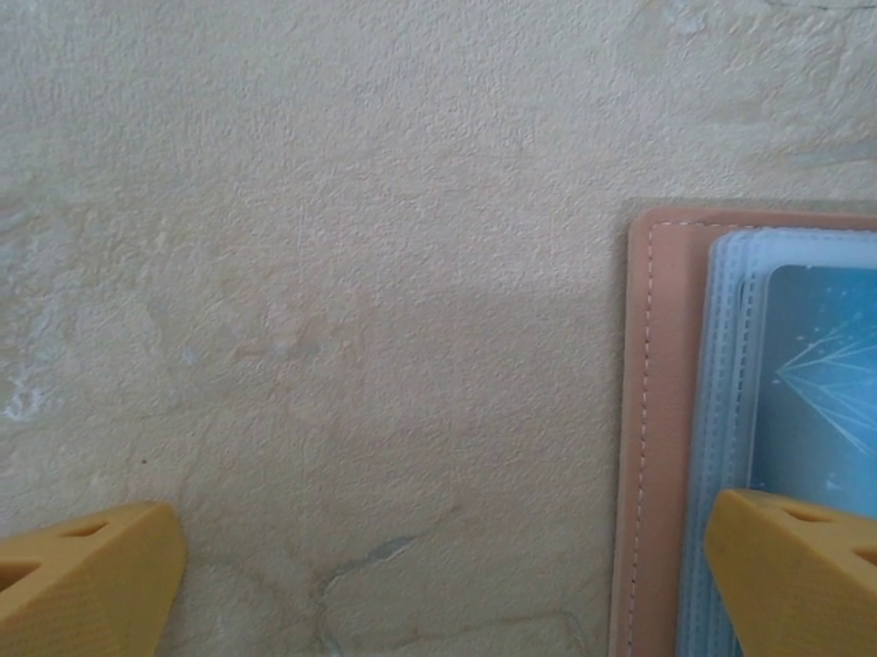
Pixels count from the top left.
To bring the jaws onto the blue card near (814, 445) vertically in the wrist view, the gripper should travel 0.5 in up.
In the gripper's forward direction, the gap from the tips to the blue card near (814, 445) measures 0.2 in.
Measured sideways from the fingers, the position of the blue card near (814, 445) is 2.6 in right.
